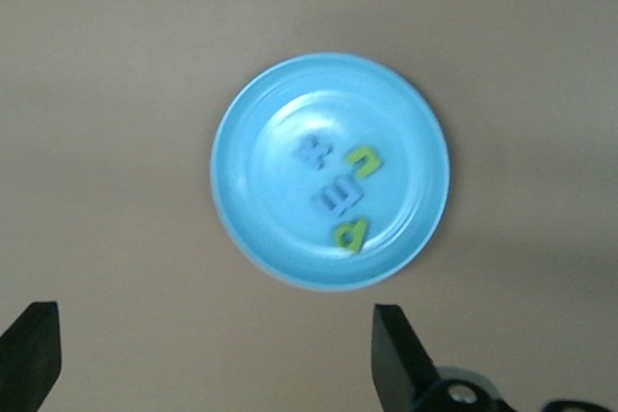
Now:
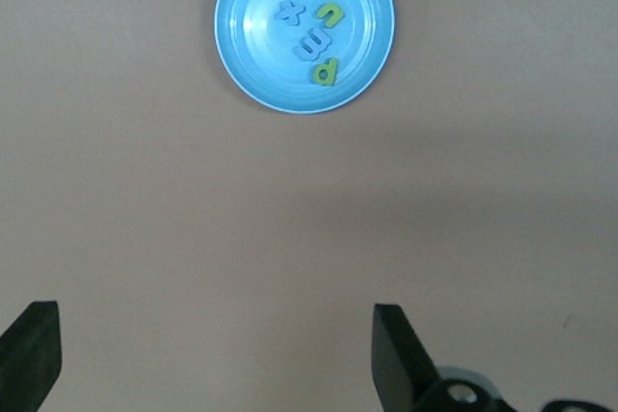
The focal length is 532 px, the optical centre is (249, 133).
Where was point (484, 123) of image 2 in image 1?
[579, 343]
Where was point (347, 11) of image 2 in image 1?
[389, 159]
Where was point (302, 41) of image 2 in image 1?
[324, 191]
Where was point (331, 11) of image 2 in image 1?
[366, 157]
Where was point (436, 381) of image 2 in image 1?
on the gripper
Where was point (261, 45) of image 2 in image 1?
[270, 190]
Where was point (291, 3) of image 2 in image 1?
[315, 140]
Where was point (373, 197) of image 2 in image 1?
hidden
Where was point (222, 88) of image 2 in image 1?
[220, 232]
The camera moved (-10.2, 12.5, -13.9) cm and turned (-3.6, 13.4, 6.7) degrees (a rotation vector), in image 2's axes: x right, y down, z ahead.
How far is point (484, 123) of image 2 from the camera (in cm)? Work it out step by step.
Same point in image 1: (579, 343)
Lens distortion: small
With the camera's turn undone = (579, 343) rotated by (3.6, -13.4, -6.7) degrees = (439, 257)
Shift in y = 257 - 123 = 134 px
Pixels from centre = 257 - 133 = 124 px
Depth = (focal length × move down - pixels from centre × move ahead) / shift = (532 × 12.5 - 124 × (-13.9)) / 134 = (6650 - (-1723.6)) / 134 = 8373.6 / 134 = 62.5 cm
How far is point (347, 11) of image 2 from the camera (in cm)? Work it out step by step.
Same point in image 1: (389, 159)
Lens distortion: small
With the camera's turn undone = (389, 159) rotated by (3.6, -13.4, -6.7) degrees = (262, 116)
Shift in y = 116 - 11 = 105 px
Pixels from centre = 116 - 133 = -17 px
Depth = (focal length × move down - pixels from centre × move ahead) / shift = (532 × 12.5 - (-17) × (-13.9)) / 105 = (6650 - 236.3) / 105 = 6413.7 / 105 = 61.1 cm
